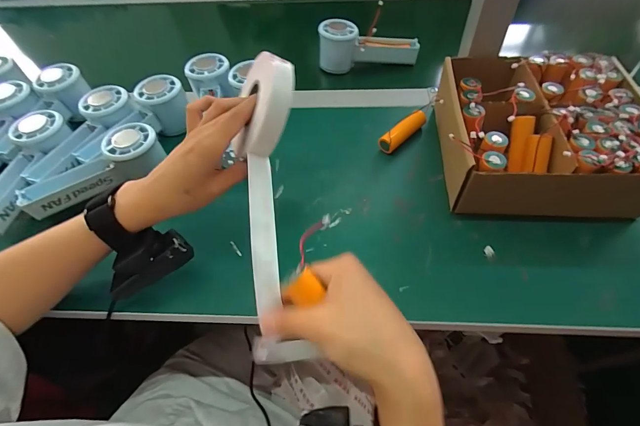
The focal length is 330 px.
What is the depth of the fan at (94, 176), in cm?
37.5
